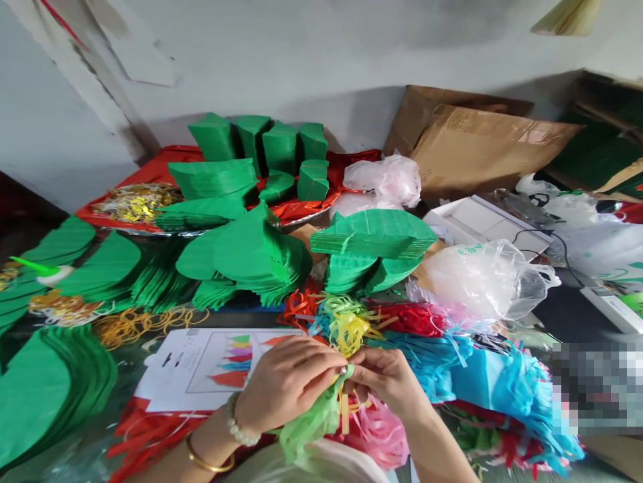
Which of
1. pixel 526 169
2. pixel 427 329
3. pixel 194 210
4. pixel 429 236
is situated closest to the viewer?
pixel 429 236

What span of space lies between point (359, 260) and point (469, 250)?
314 mm

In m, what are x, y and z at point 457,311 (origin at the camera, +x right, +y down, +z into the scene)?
(0.327, 0.222, 0.472)

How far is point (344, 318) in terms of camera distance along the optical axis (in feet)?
1.51

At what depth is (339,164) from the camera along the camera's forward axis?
1018 mm

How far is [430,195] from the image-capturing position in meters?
0.91

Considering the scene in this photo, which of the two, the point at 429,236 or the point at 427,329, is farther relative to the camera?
the point at 427,329

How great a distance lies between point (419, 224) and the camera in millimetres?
412

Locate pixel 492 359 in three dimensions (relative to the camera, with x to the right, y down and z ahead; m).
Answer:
(0.355, 0.323, 0.400)

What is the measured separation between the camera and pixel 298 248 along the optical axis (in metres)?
0.55

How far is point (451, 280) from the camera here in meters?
0.49

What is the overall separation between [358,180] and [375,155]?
1.546ft

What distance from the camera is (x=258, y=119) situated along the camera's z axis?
879mm

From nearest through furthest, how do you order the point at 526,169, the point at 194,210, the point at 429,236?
the point at 429,236 → the point at 194,210 → the point at 526,169

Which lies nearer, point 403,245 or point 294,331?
point 403,245

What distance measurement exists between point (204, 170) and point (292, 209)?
0.918 feet

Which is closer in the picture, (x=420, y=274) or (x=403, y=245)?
(x=403, y=245)

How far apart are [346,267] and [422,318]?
9.51 inches

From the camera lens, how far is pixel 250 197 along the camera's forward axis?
0.82m

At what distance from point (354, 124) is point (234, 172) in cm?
60.9

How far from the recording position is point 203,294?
502 mm

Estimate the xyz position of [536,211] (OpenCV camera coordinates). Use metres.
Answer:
(0.950, -0.174, 0.837)

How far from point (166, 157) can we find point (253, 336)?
1064mm
